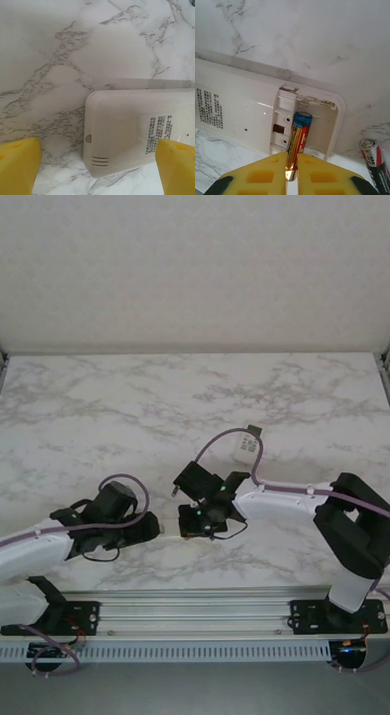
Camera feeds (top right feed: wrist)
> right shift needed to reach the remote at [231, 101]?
nope
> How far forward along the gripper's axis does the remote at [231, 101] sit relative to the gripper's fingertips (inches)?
The gripper's remaining advance to be level with the remote at [231, 101] is 0.7 inches.
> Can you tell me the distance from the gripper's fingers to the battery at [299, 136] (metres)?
The gap between the jaw tips and the battery at [299, 136] is about 0.016 metres.
